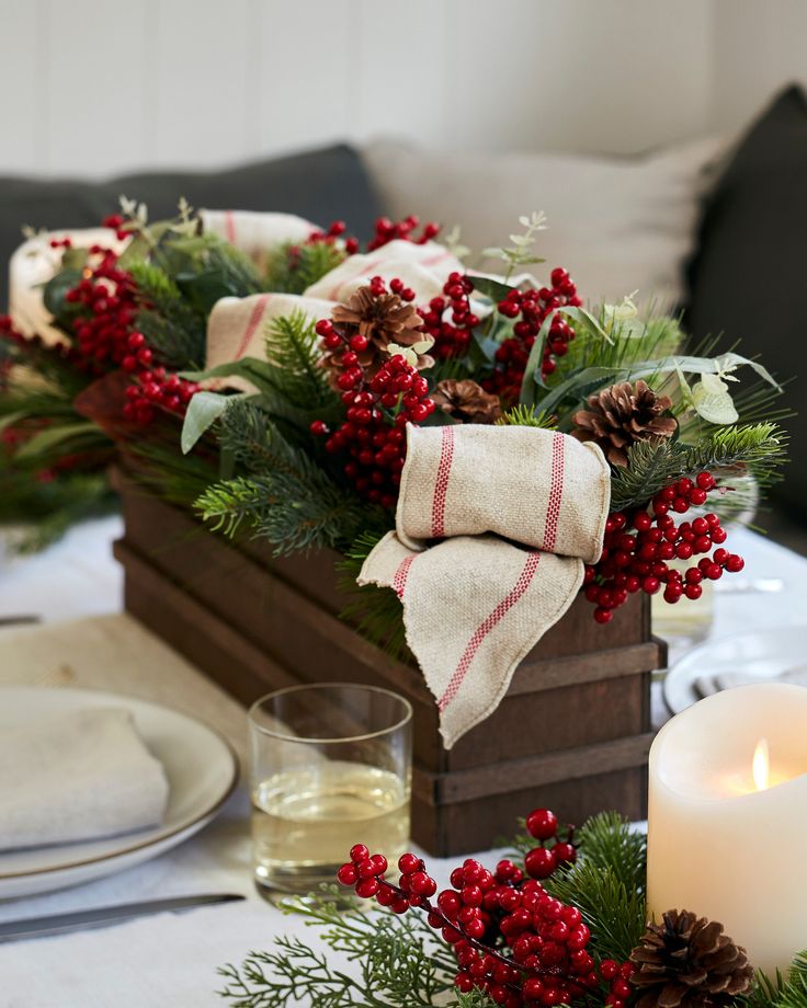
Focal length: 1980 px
The real width of the folded linen ribbon at <480, 567> is roughly 4 in.
Side to side, the width of the pine cone at <624, 419> is about 2 in.
Seen from the camera, of the folded linen ribbon at <480, 567> and the cream pillow at <575, 199> the further one is the cream pillow.
To grasp the clear glass tumbler at <326, 779>, the gripper must open about 3 in.
The camera is separated from the clear glass tumbler at <326, 779> by 40 in.
